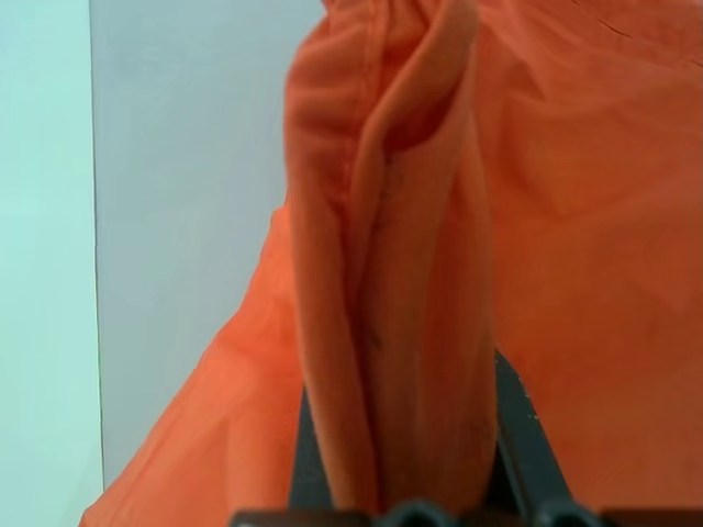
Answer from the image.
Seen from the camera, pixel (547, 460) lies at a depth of 7 centimeters.
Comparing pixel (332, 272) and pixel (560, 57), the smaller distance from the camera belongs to pixel (332, 272).
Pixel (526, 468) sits 6 centimeters from the camera.
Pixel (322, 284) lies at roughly 7 centimeters from the camera.
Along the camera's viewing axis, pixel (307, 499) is 7 centimeters out.
